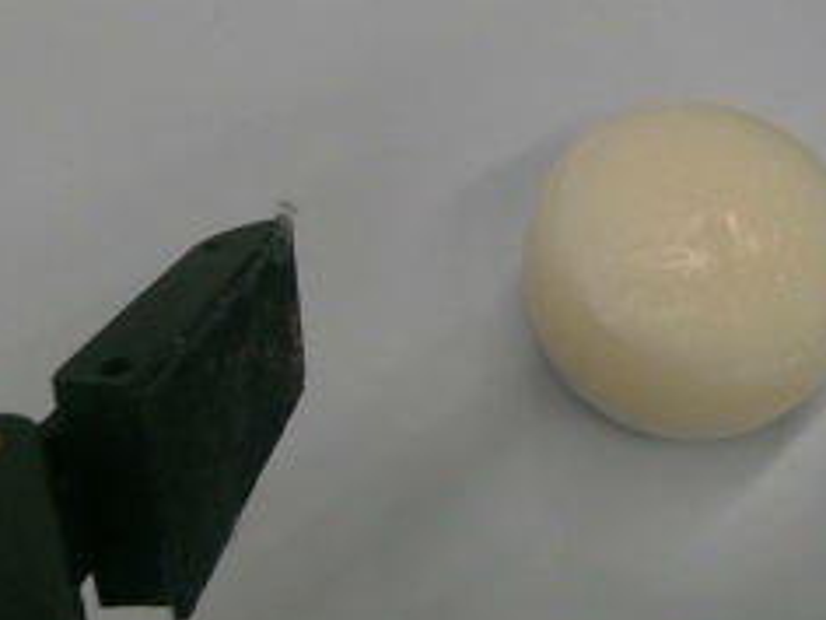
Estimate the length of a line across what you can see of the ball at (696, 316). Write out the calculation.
Real span ≈ 6.7 cm
Opposite edges: (696, 106), (696, 439)
Apparent span = 439 - 106 = 333 px
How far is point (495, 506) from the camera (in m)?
0.15
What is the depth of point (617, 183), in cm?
14.8
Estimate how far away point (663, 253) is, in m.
0.14
